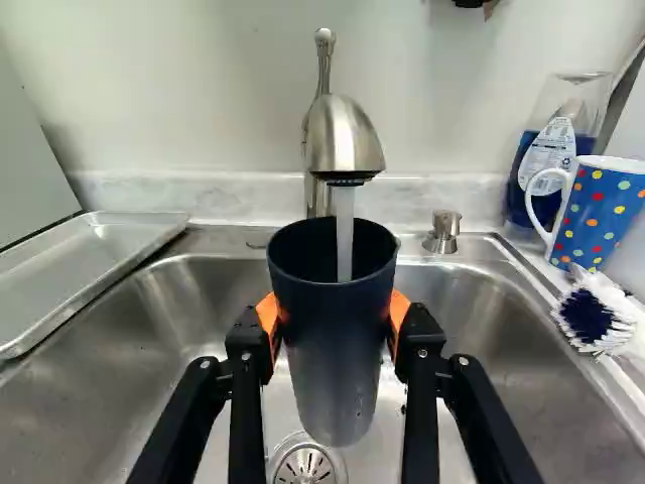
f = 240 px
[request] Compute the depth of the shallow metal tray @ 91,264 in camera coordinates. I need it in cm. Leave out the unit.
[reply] 44.1
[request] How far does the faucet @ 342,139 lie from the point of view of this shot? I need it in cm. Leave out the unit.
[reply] 14.2
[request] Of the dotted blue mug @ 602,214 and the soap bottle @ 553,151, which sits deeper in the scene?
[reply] soap bottle
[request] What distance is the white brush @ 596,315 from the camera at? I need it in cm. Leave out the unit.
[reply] 21.3
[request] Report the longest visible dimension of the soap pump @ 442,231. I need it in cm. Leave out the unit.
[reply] 6.8
